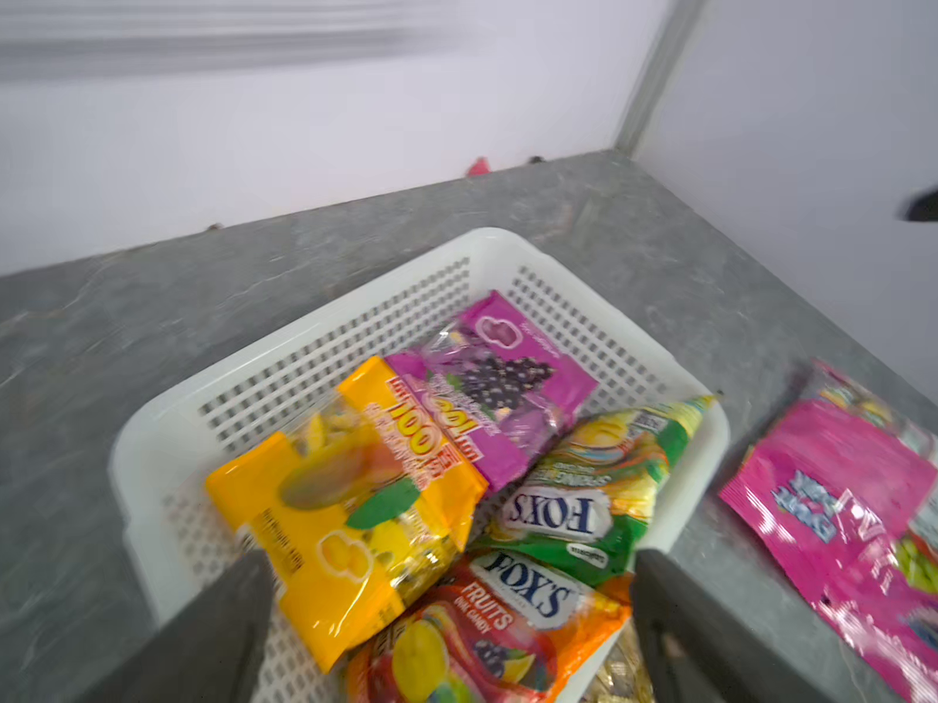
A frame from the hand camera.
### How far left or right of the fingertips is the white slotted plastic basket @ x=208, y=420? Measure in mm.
Left 159 millimeters.

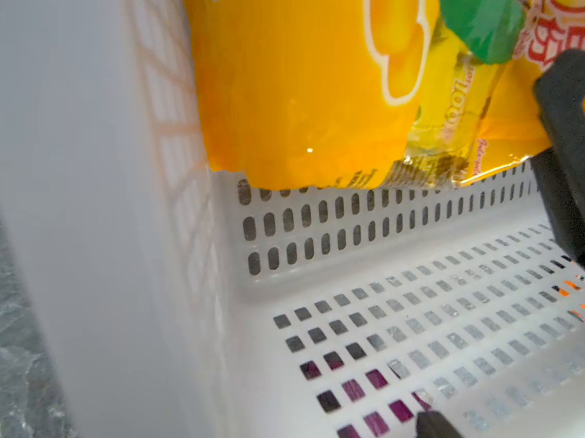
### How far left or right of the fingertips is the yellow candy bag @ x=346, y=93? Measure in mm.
Right 12 millimeters.

